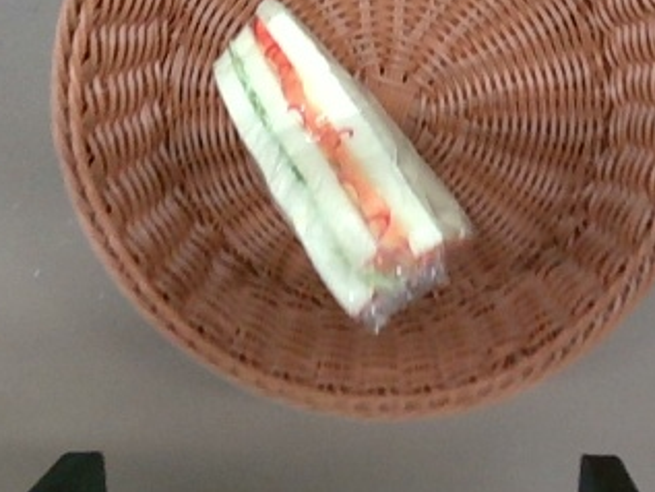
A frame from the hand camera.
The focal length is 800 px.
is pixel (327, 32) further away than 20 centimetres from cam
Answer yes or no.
yes
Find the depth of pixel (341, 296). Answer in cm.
30.2 centimetres
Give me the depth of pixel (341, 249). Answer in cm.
30.4 centimetres
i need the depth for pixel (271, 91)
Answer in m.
0.346 metres
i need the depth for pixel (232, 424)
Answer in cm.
47.2 centimetres
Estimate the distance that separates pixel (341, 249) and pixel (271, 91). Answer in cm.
8.5 centimetres
